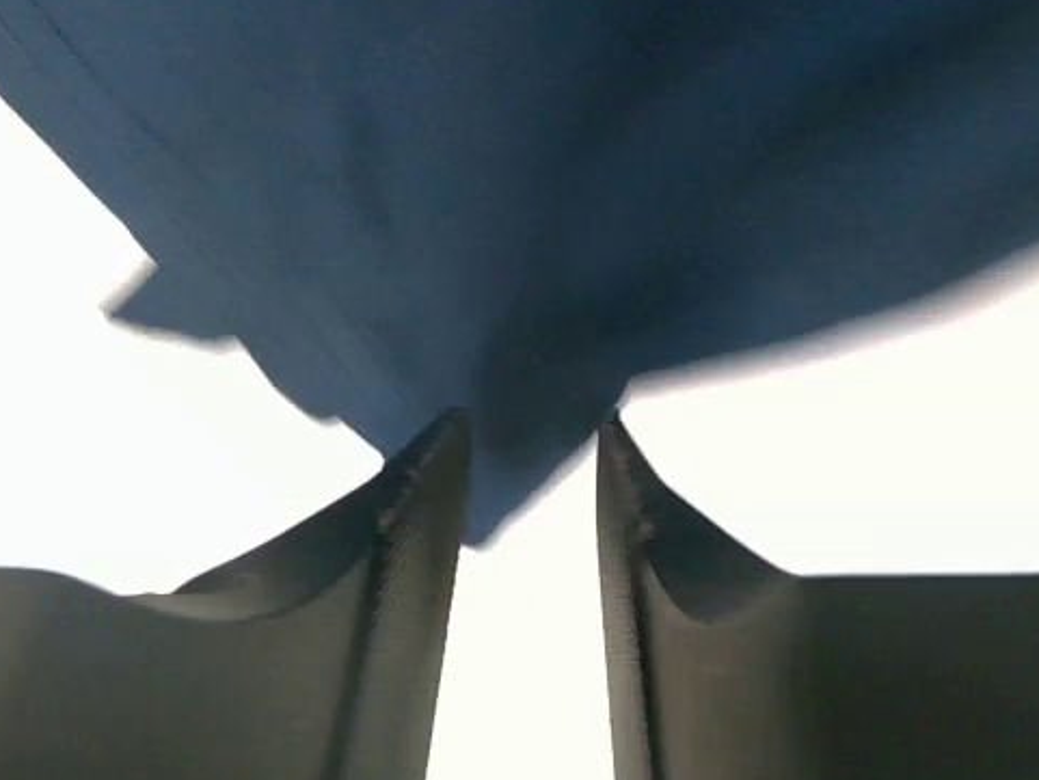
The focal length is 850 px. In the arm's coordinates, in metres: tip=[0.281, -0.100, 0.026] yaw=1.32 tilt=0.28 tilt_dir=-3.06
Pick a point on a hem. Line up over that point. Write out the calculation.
Hem: at (519, 340)
Spot straight below the gripper: (540, 354)
Offset right in the image ≈ -0.004 m
Offset up in the image ≈ 0.003 m
Image right, in the arm's axes = (cos(yaw), sin(yaw)) = (cos(1.32), sin(1.32)) = (0.248, 0.969)
Image up, in the arm's axes = (-sin(yaw), cos(yaw)) = (-0.969, 0.248)
Move = offset right · image right + offset up · image up = -0.004 · (0.248, 0.969) + 0.003 · (-0.969, 0.248) = (-0.004, -0.003) m
Goal = tip + move = (0.281, -0.100) + (-0.004, -0.003) = (0.277, -0.103) m
Length of the move = √((-0.004)² + (-0.003)²) = 0.005 m
Lined up before moving (within 0.02 m)? 0.005 < 0.02, so yes
